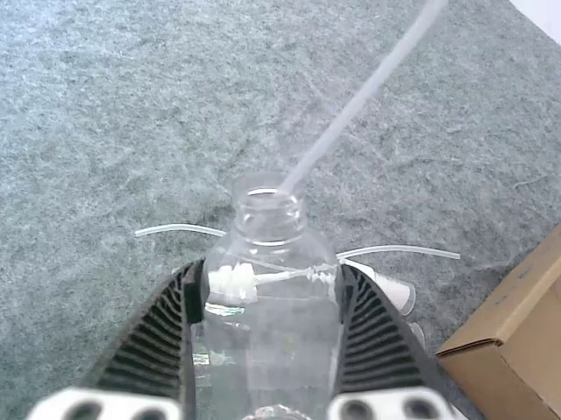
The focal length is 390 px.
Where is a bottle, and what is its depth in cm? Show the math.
Position in the image: (272, 325)
Edges: (203, 296), (339, 295)
Span in pixels = sqrt((339 - 203)**2 + (296 - 295)**2) = 136 px
Actual span ~ 4.3 cm
Depth = focal length * actual span / span in pixels = 390 * 4.3 / 136 = 12.3 cm
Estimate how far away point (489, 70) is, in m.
0.344
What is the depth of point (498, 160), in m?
0.298
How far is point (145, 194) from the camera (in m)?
0.225
